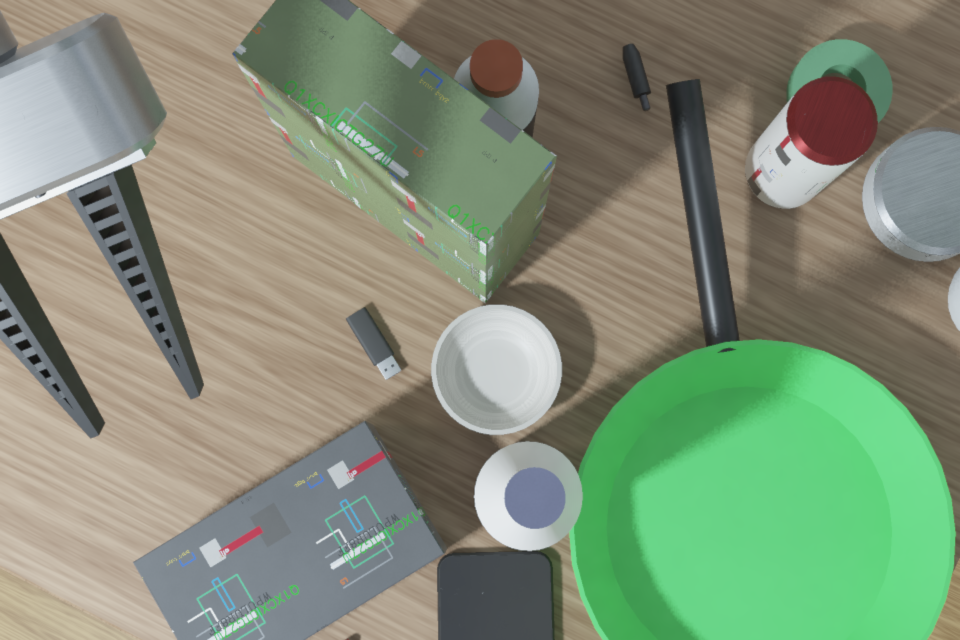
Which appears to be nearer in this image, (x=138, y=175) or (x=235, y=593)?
(x=235, y=593)

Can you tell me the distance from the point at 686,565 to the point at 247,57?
430 millimetres

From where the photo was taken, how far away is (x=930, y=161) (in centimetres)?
88.1

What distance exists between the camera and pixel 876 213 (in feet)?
2.90

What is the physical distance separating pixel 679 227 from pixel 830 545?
231 mm

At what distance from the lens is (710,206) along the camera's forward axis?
0.85 m

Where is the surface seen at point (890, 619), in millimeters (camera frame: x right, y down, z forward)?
(261, 190, 862)

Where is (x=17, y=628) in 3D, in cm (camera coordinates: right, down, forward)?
(-53.3, 35.6, 156.5)

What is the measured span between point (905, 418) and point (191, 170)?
0.49 meters

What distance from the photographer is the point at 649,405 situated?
2.875 ft

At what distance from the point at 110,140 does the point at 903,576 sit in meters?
0.58

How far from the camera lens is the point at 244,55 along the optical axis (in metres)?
0.70

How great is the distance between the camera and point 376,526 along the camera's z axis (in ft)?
2.72

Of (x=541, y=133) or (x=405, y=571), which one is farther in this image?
(x=541, y=133)

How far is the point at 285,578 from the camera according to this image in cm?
82.5

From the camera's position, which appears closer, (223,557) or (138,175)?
(223,557)

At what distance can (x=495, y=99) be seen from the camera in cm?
77.6
